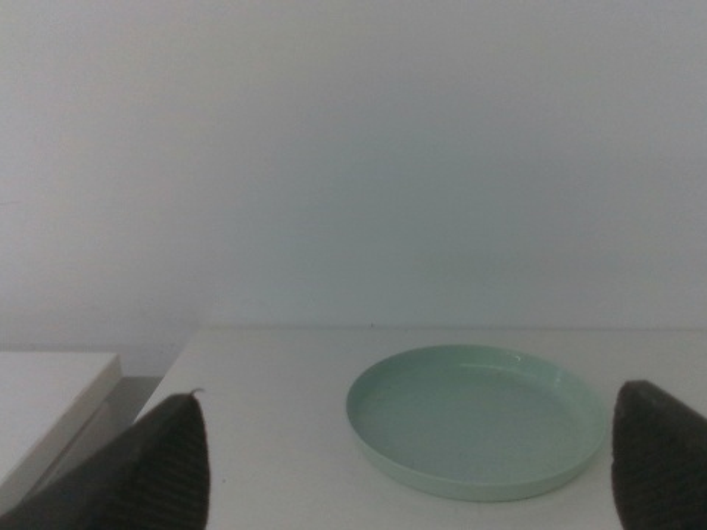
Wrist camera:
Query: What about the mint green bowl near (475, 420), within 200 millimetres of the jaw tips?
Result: Nope
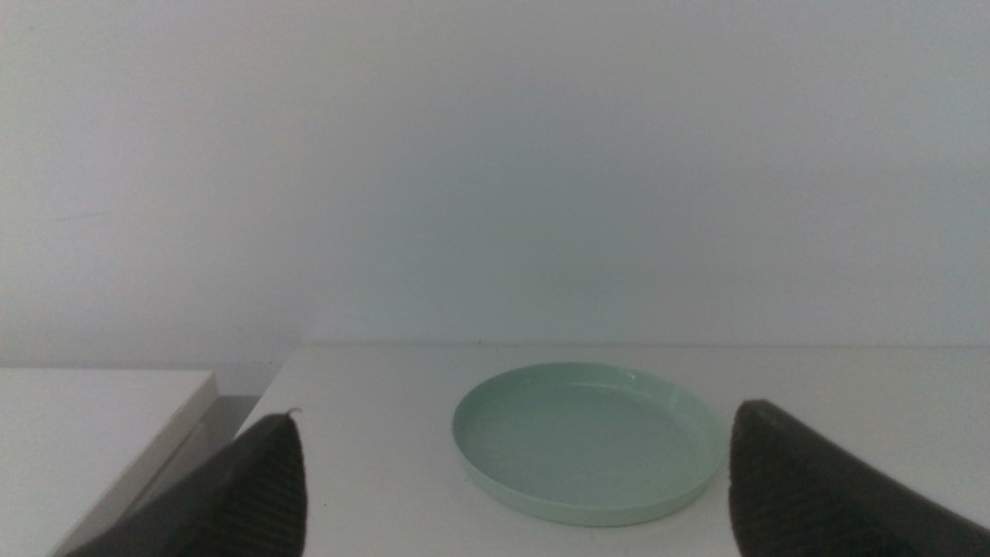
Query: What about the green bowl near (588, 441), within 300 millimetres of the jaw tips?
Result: Nope
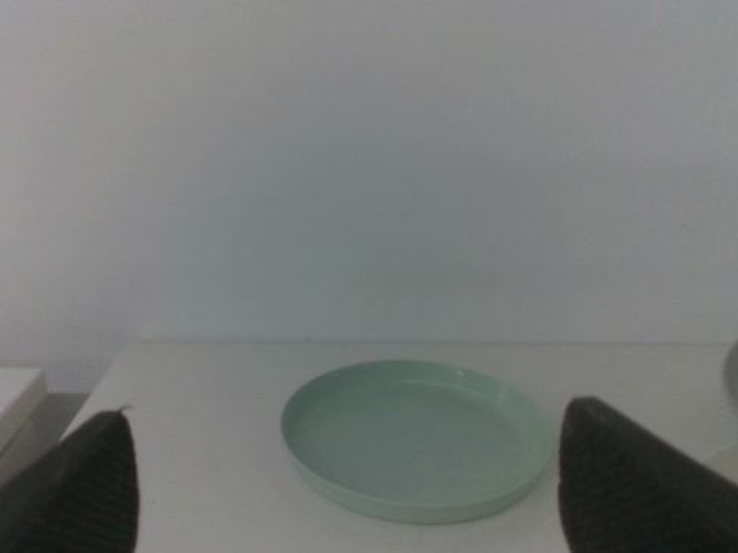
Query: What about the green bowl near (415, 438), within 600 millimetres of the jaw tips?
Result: Yep
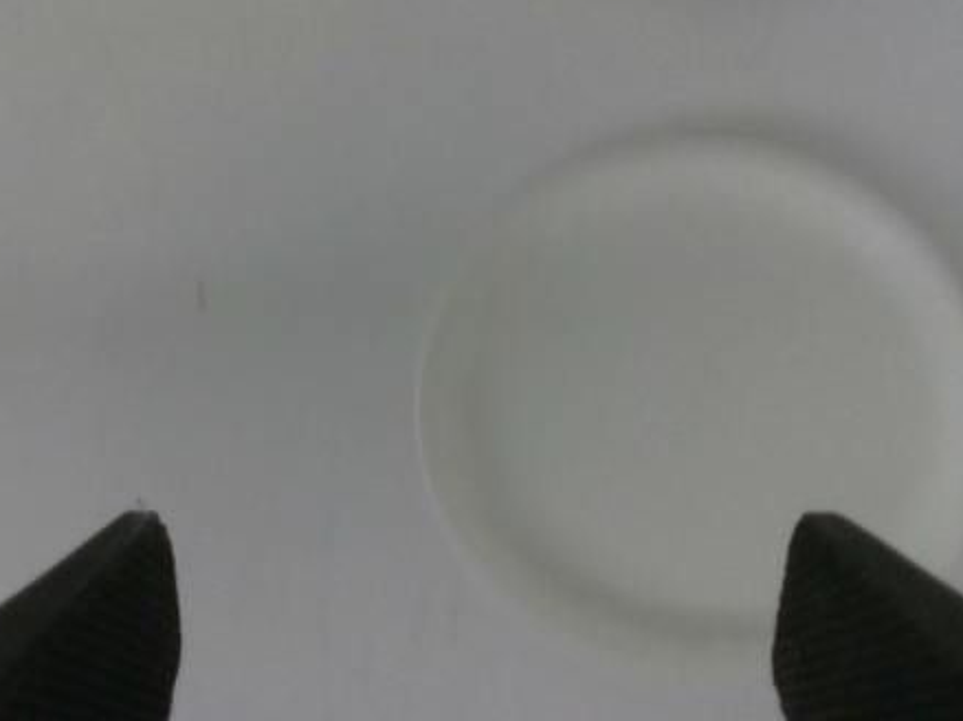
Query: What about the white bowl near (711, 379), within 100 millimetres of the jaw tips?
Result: Nope
